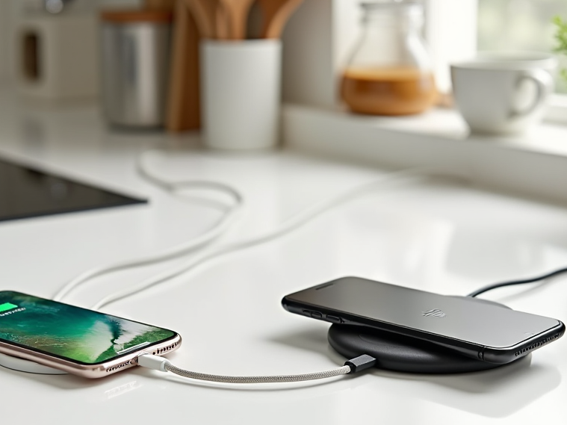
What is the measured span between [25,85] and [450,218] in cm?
132

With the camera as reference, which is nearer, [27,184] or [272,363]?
[272,363]

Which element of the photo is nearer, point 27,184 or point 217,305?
point 217,305

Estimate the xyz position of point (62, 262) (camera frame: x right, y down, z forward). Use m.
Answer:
(-0.20, 0.05, 0.89)

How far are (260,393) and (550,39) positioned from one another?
104 centimetres

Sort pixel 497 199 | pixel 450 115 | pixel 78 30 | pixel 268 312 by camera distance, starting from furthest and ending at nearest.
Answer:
pixel 78 30 > pixel 450 115 > pixel 497 199 > pixel 268 312

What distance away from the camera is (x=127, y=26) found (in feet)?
5.41

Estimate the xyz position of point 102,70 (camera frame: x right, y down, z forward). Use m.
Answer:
(-0.32, -0.25, 1.70)

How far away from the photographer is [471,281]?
2.71 feet

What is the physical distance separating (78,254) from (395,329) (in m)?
0.39

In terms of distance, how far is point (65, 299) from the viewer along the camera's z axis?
772 mm

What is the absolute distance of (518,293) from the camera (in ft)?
2.61

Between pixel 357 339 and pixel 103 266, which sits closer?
pixel 357 339

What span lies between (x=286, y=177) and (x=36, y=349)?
72cm

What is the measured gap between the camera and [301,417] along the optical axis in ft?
1.83

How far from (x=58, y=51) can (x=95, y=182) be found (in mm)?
840

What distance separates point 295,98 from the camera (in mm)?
1622

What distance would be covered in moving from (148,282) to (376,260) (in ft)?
0.71

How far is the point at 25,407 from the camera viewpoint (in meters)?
0.57

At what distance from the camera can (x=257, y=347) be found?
674mm

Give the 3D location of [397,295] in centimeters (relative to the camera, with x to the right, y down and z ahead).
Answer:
(8, 6, 70)

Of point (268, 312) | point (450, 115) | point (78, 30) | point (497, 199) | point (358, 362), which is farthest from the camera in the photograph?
point (78, 30)

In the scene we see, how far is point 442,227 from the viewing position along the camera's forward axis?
1.03 metres
